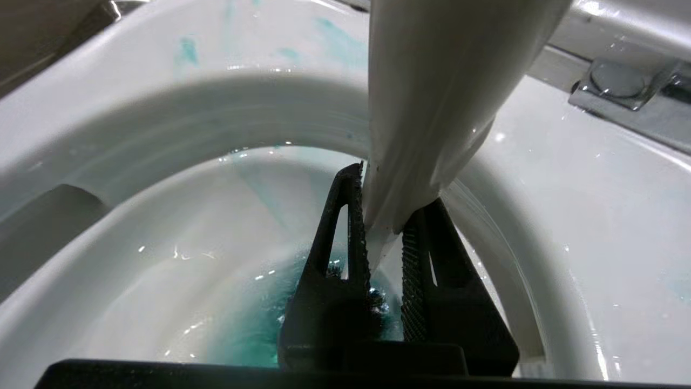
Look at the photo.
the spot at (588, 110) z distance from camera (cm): 16.3
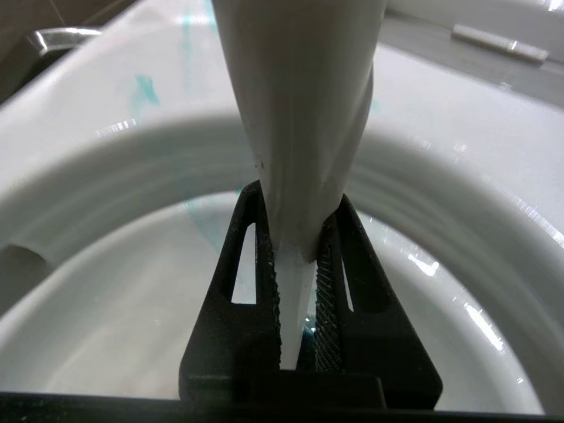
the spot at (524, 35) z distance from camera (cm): 16.0
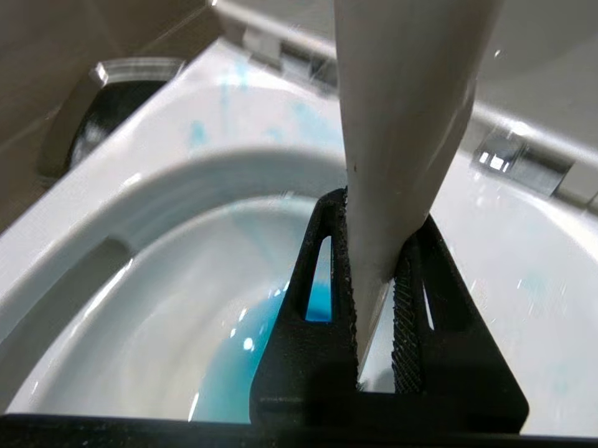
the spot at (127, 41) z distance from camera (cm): 60.5
